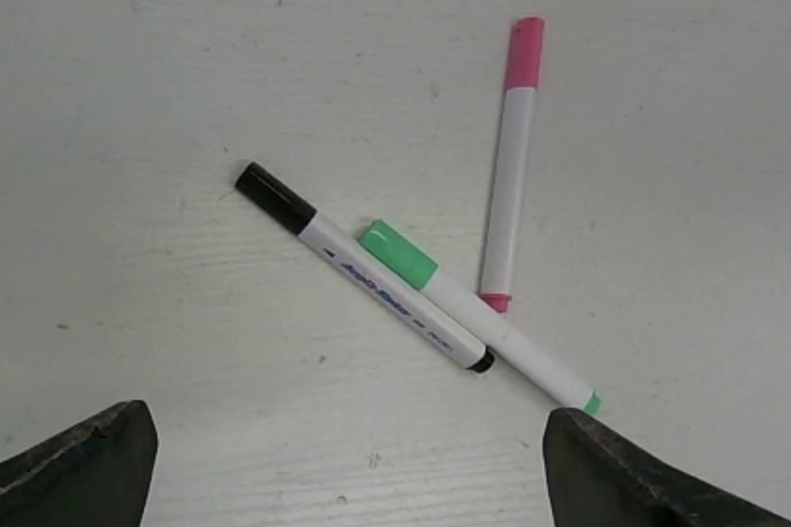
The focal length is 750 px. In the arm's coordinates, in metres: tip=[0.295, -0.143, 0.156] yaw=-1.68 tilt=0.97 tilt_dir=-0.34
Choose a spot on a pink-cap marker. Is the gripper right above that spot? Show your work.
Pink-cap marker: pixel (528, 33)
Going straight down, the gripper lands at: (245, 399)
Gap right in the picture ≈ 0.113 m
Gap up in the picture ≈ 0.151 m
Picture right, in the arm's axes = (cos(yaw), sin(yaw)) = (cos(-1.68), sin(-1.68)) = (-0.109, -0.994)
Picture up, in the arm's axes = (-sin(yaw), cos(yaw)) = (0.994, -0.109)
Move = gap right * picture right + gap up * picture up = 0.113 * (-0.109, -0.994) + 0.151 * (0.994, -0.109) = (0.138, -0.129) m
New position = tip + move = (0.295, -0.143) + (0.138, -0.129) = (0.433, -0.272) m
Length of the move = sqrt(0.138^2 + (-0.129)^2) = 0.189 m
Lined up (within 0.02 m)? 0.189 >= 0.02, so no
